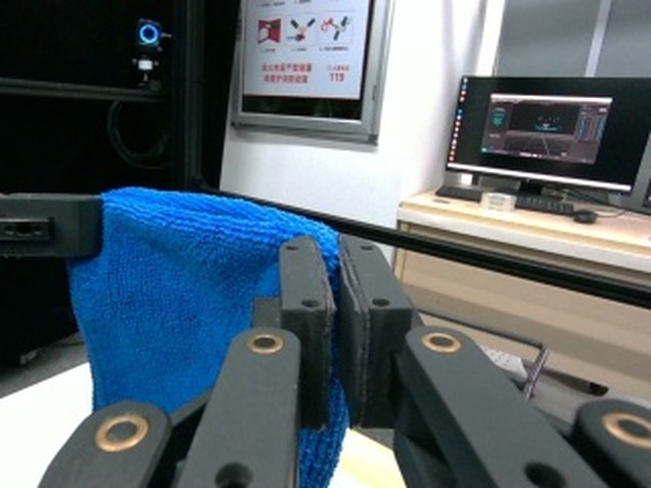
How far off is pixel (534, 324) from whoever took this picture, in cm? Somewhere near 137.7 cm.
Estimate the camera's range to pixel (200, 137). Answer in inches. Estimated at 62.2 in.
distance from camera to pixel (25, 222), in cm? It's about 15.9 cm away.
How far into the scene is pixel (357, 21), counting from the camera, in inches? Depth: 56.5 in.
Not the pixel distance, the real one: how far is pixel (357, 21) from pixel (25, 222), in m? 1.475 m or so.
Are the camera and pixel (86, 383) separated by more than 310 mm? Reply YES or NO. YES
